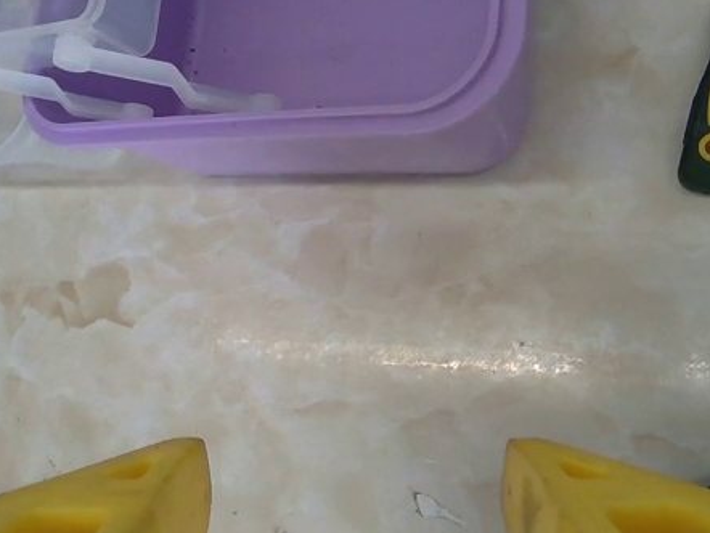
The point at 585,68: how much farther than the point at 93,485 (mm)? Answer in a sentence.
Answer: The point at 585,68 is more remote from the camera than the point at 93,485 by 124 millimeters.
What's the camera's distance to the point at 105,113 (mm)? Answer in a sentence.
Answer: From the look of it, the point at 105,113 is 190 millimeters from the camera.
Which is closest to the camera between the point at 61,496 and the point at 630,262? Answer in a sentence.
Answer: Between the point at 61,496 and the point at 630,262, the lens is nearest to the point at 61,496.
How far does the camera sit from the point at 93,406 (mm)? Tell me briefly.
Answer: The depth of the point at 93,406 is 259 millimeters.
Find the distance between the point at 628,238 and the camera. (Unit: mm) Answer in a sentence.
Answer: The camera sees the point at 628,238 at a depth of 190 millimeters.
